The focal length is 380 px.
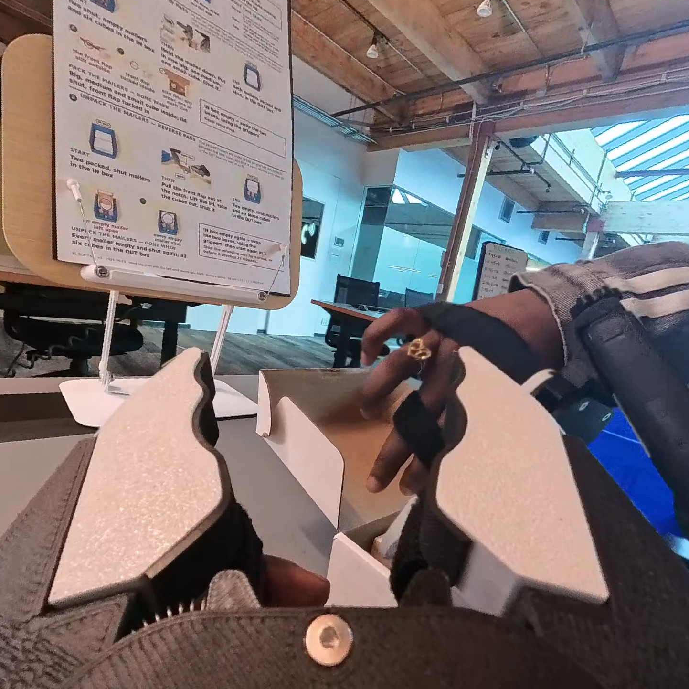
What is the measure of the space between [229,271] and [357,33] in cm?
497.1

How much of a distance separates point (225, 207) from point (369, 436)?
0.35 m

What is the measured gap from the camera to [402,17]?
140.19 inches

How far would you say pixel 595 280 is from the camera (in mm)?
240

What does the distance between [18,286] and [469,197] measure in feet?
15.29

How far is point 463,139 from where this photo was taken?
504.2 cm

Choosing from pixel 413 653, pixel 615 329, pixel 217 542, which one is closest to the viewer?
pixel 413 653

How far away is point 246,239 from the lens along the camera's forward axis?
53.0cm

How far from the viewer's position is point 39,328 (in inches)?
65.09

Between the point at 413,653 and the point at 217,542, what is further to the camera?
the point at 217,542

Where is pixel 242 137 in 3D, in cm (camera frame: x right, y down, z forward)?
(-13.7, -27.0, 53.1)

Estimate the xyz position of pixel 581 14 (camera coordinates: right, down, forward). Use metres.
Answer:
(1.773, -2.466, 3.198)

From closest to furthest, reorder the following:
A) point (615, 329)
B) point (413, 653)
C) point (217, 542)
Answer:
point (413, 653) → point (217, 542) → point (615, 329)

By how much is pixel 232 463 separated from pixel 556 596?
364mm

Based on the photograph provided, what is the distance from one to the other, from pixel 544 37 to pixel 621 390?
16.463ft

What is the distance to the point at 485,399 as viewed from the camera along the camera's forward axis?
0.320ft

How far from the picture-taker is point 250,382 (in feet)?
2.21

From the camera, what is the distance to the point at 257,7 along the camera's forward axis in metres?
0.56

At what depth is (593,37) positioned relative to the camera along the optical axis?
134.57 inches

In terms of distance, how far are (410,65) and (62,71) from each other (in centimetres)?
529.4

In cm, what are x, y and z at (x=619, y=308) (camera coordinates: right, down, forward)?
(12.8, -1.6, 18.8)
